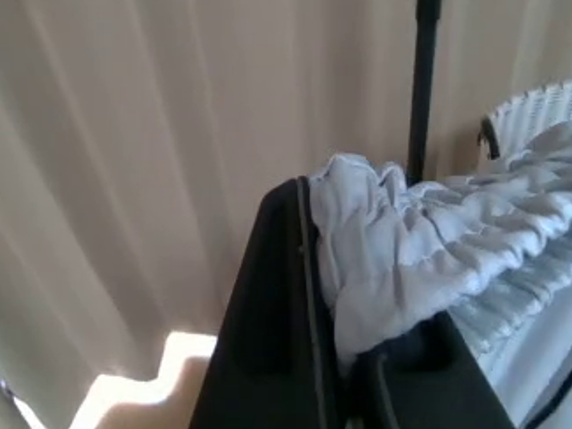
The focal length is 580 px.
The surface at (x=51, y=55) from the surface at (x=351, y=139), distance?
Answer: Approximately 53.0cm
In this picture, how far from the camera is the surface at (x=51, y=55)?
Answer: Approximately 69.8cm
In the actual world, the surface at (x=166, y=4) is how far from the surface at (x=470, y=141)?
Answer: Approximately 76.4cm
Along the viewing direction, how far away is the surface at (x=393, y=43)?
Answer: Approximately 94.8cm
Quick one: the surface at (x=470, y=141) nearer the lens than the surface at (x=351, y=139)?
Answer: Nope
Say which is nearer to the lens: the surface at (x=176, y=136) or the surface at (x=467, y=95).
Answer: The surface at (x=176, y=136)
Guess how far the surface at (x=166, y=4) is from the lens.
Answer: Approximately 71.9cm
